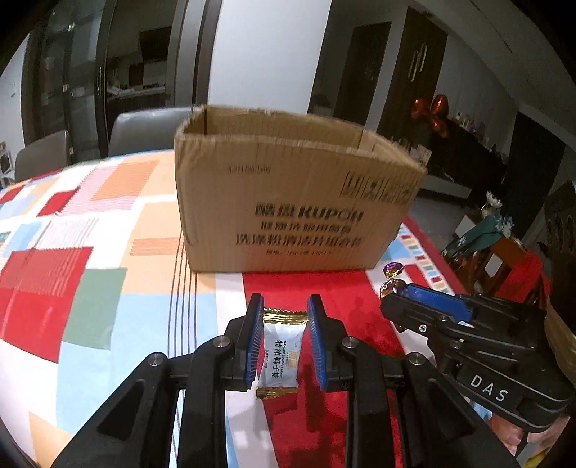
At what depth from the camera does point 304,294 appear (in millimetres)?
237

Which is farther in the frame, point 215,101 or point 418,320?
point 215,101

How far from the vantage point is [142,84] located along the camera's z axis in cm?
221.1

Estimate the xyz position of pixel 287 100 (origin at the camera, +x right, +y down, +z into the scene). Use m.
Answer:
(0.012, -0.839, 1.089)

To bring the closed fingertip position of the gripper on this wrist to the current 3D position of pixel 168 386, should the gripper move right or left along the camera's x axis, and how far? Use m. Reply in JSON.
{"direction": "left", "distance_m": 0.042}

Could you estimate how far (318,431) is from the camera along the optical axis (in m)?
0.131

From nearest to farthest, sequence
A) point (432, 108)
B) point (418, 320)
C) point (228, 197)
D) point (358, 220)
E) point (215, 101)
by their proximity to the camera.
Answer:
point (418, 320) → point (228, 197) → point (358, 220) → point (215, 101) → point (432, 108)

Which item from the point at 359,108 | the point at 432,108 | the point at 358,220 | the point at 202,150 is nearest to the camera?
the point at 202,150

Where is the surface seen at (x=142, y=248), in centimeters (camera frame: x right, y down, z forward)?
(-18.2, 0.5, 24.1)

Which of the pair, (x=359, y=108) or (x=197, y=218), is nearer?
(x=197, y=218)

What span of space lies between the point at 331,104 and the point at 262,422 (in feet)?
12.340

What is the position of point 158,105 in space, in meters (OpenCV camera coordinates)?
(-1.790, -1.959, 2.279)

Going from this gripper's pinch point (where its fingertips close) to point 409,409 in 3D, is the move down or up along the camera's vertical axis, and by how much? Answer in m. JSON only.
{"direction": "down", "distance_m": 0.019}

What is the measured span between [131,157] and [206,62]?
84.5 cm

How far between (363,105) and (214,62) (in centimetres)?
208.9

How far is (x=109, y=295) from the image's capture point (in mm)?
183

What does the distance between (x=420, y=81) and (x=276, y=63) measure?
6.097 feet

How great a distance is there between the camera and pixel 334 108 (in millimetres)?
2911

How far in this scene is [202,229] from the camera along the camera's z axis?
18.8 cm

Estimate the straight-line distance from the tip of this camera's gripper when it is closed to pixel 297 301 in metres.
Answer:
0.102

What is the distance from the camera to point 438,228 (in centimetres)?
193.2

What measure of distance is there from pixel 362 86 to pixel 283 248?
298.9 centimetres

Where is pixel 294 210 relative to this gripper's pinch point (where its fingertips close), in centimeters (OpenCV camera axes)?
(0.8, -6.5, 5.8)

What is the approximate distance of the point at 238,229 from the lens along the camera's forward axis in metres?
0.195

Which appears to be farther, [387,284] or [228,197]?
[228,197]

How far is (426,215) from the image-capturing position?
6.854 feet

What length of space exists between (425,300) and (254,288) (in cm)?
16.7
